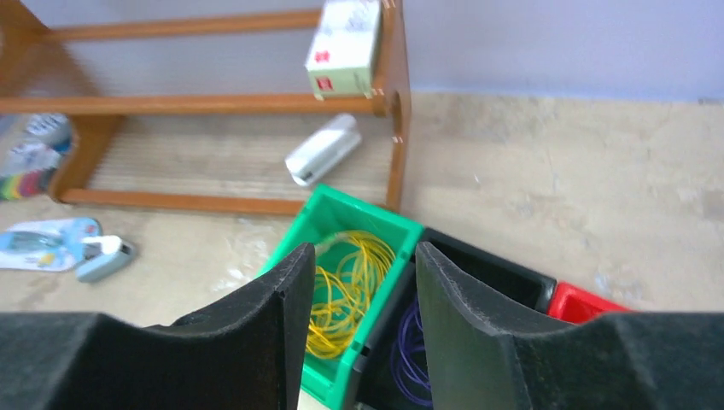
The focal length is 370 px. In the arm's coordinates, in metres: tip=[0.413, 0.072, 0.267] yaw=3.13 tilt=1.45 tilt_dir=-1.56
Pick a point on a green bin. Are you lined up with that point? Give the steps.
Green bin: at (359, 206)
Where the gripper would land if lowered straight down: (408, 349)
Offset right in the picture ≈ -0.040 m
Offset up in the picture ≈ 0.132 m
Picture right, in the arm's axes = (cos(yaw), sin(yaw)) = (cos(3.13), sin(3.13)) = (-1.000, 0.012)
Picture up, in the arm's axes = (-sin(yaw), cos(yaw)) = (-0.012, -1.000)
Move = offset right × picture right + offset up × picture up = -0.040 × (-1.000, 0.012) + 0.132 × (-0.012, -1.000) = (0.038, -0.132) m
Goal = tip + move = (0.413, 0.072) + (0.038, -0.132) = (0.451, -0.060) m
Length of the move = √(0.038² + (-0.132)²) = 0.137 m
Lined up (within 0.02 m)? 0.137 ≥ 0.02, so no
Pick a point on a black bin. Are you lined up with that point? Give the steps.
Black bin: at (495, 266)
Where the gripper would land if lowered straight down: (408, 349)
Offset right in the picture ≈ 0.080 m
Offset up in the picture ≈ 0.062 m
Picture right, in the arm's axes = (cos(yaw), sin(yaw)) = (cos(3.13), sin(3.13)) = (-1.000, 0.012)
Picture up, in the arm's axes = (-sin(yaw), cos(yaw)) = (-0.012, -1.000)
Move = offset right × picture right + offset up × picture up = 0.080 × (-1.000, 0.012) + 0.062 × (-0.012, -1.000) = (-0.081, -0.061) m
Goal = tip + move = (0.413, 0.072) + (-0.081, -0.061) = (0.332, 0.011) m
Length of the move = √((-0.081)² + (-0.061)²) = 0.101 m
Lined up (within 0.02 m)? 0.101 ≥ 0.02, so no
